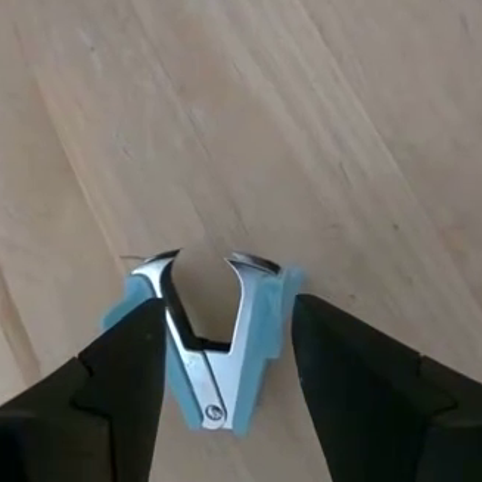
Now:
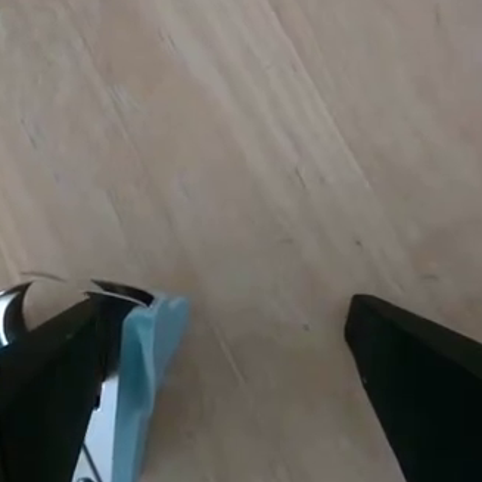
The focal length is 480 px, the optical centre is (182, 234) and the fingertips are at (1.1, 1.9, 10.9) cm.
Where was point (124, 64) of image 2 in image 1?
[195, 84]
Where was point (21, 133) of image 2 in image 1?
[116, 147]
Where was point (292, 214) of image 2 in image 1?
[337, 203]
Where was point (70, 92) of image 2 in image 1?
[153, 110]
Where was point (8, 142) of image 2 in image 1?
[107, 154]
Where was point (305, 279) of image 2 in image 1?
[351, 257]
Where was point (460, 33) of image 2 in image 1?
out of view
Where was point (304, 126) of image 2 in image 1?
[346, 127]
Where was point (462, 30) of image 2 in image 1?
out of view
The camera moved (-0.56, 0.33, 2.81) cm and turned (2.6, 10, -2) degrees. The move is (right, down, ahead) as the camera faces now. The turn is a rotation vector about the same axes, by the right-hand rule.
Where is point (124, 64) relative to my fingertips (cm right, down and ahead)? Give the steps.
Same point in image 1: (195, 84)
Lens distortion: small
Without the rotation = (195, 84) rotated by (-2.6, -10, 2) degrees = (116, 105)
Parallax in y = 105 - 64 = 41 px
Pixels from centre = 105 - 234 = -129 px
Depth = (focal length · move down - pixels from centre · move ahead) / parallax = (480 · 0.33 - (-129) · 2.81) / 41 = (158.4 - (-362.49)) / 41 = 520.89 / 41 = 12.7 cm
Right of the camera = (x - centre x) · depth / focal length = (124 - 182) · 12.7 / 480 = -1.5 cm
Down from the camera = (y - centre y) · depth / focal length = (64 - 234) · 12.7 / 480 = -4.5 cm
Offset = (right, down, depth) - fingertips = (-1.5, -4.5, 12.7) - (1.1, 1.9, 10.9) = (-2.6, -6.4, 1.8) cm
Between the fingers? no
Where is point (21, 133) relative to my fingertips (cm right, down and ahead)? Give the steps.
Same point in image 1: (116, 147)
Lens distortion: small
Without the rotation = (116, 147) rotated by (-2.6, -10, 2) degrees = (31, 163)
Parallax in y = 163 - 133 = 30 px
Pixels from centre = 163 - 234 = -71 px
Depth = (focal length · move down - pixels from centre · move ahead) / parallax = (480 · 0.33 - (-71) · 2.81) / 30 = (158.4 - (-199.51)) / 30 = 357.91 / 30 = 11.9 cm
Right of the camera = (x - centre x) · depth / focal length = (21 - 182) · 11.9 / 480 = -4.0 cm
Down from the camera = (y - centre y) · depth / focal length = (133 - 234) · 11.9 / 480 = -2.5 cm
Offset = (right, down, depth) - fingertips = (-4.0, -2.5, 11.9) - (1.1, 1.9, 10.9) = (-5.1, -4.4, 1.0) cm
Between the fingers? no
